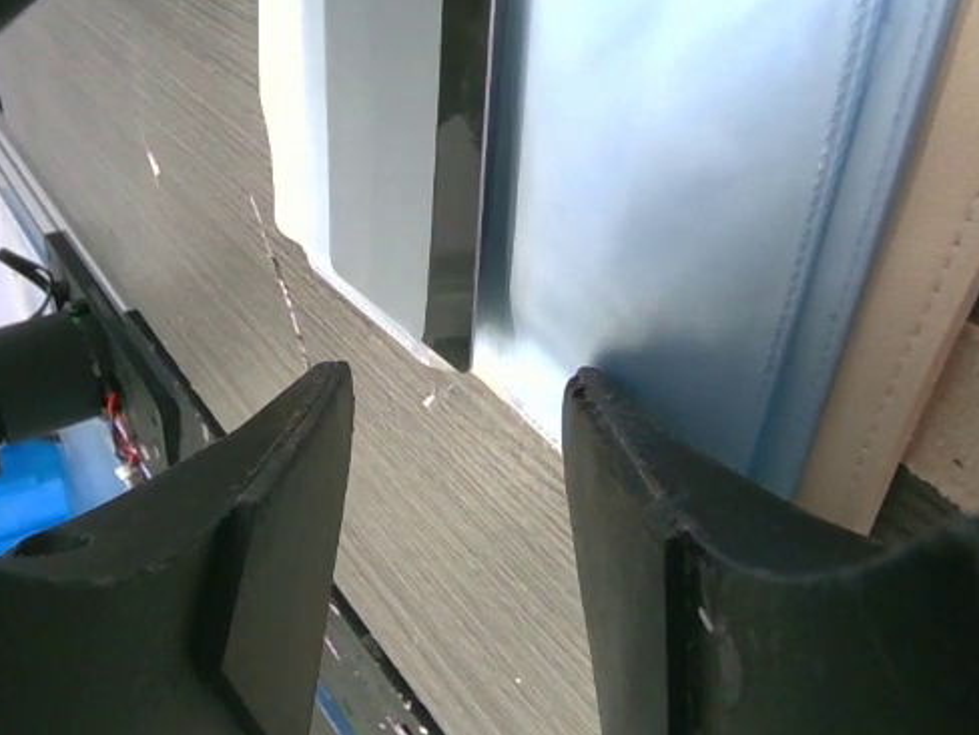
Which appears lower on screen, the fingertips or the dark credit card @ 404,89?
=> the fingertips
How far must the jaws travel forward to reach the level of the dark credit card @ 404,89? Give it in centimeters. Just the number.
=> 4
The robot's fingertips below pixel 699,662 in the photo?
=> no
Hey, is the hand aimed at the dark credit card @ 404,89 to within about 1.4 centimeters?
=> no
